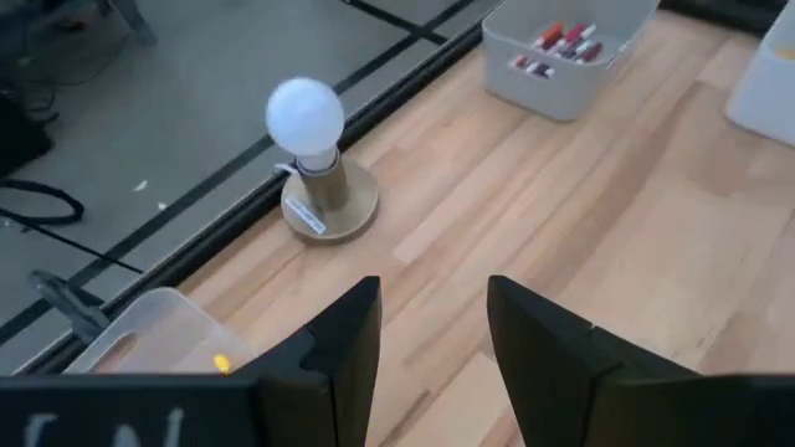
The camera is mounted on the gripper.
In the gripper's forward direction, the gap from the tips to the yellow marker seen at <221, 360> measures 19 centimeters.
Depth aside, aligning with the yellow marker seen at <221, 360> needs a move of 16 centimeters to the left and 17 centimeters down.
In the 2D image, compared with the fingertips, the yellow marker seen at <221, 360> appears lower.
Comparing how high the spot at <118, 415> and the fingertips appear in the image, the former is lower.
